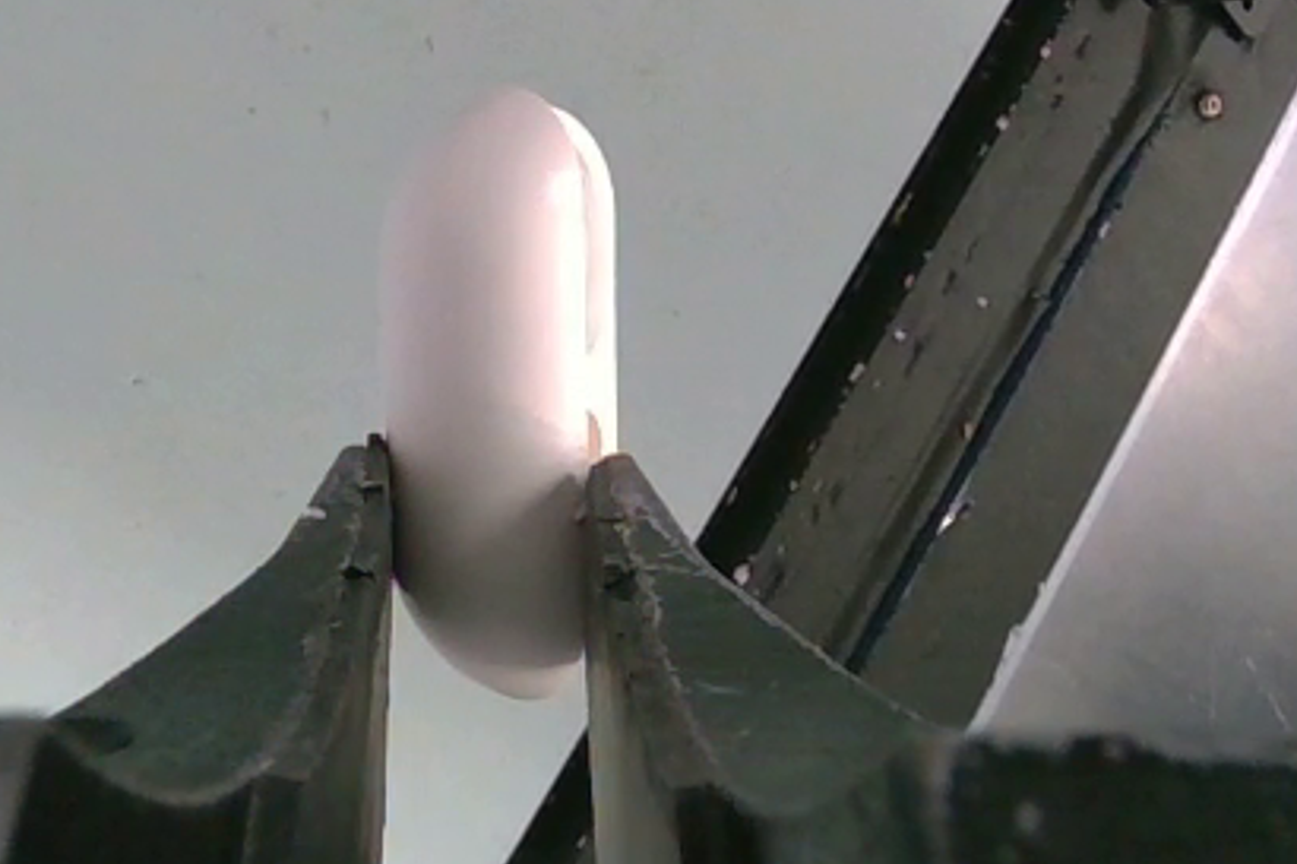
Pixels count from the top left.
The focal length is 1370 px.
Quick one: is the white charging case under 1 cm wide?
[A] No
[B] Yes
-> [A] No
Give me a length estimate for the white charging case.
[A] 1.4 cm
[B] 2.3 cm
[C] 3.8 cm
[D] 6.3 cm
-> [D] 6.3 cm
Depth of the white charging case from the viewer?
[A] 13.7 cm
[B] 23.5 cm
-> [A] 13.7 cm
